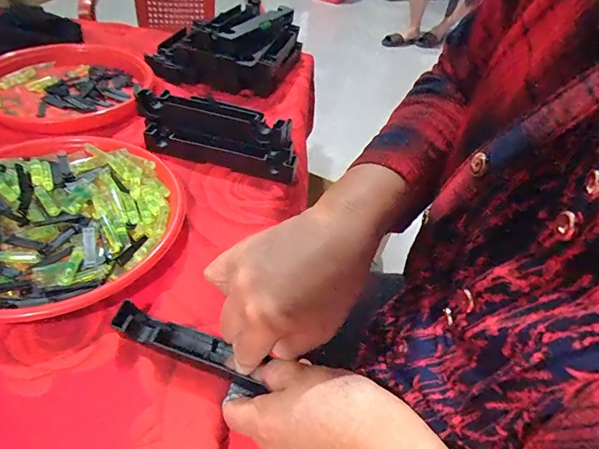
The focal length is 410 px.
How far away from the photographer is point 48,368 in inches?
11.81

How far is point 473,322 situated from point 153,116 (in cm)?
43.8

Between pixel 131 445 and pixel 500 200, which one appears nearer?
pixel 500 200

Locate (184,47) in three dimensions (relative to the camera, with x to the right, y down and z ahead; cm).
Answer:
(-19.0, -29.1, 65.3)

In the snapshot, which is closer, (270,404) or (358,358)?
(270,404)

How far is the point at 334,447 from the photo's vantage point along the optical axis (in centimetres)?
23.0

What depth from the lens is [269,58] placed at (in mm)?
693

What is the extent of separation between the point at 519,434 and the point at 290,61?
2.309ft

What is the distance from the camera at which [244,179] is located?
499 mm

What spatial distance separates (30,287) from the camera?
330 millimetres

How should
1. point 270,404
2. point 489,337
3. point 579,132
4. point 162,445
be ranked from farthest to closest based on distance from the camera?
1. point 162,445
2. point 270,404
3. point 489,337
4. point 579,132

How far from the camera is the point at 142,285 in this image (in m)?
0.357

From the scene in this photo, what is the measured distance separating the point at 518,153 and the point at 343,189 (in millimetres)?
114

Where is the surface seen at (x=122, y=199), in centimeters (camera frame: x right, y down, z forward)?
(-18.9, -2.7, 41.8)

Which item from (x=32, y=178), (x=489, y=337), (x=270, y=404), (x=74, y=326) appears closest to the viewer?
(x=489, y=337)

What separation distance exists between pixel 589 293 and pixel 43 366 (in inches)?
13.70

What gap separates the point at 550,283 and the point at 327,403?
0.131 m

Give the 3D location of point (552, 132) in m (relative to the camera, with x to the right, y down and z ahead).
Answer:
(0.106, -0.039, 0.183)

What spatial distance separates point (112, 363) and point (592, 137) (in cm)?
32.9

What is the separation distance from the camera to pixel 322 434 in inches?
9.18

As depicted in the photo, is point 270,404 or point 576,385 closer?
point 576,385

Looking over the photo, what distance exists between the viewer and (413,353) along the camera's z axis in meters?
0.283

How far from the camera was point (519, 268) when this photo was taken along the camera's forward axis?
204 mm
